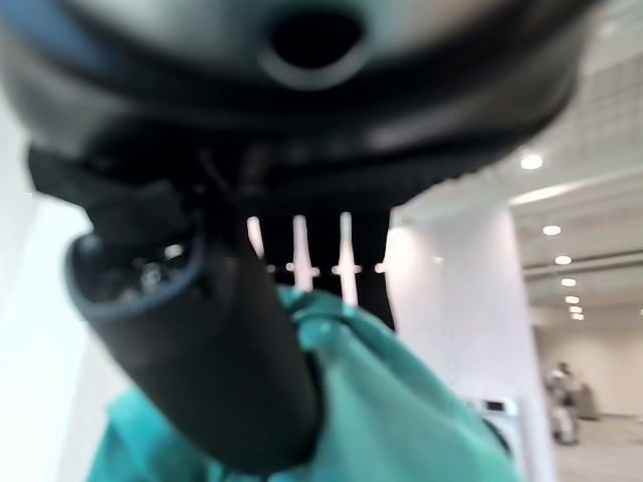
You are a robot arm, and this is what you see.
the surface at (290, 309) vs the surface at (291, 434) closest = surface at (291, 434)
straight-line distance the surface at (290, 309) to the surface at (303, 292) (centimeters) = 0.8
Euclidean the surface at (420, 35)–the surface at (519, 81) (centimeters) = 2.0
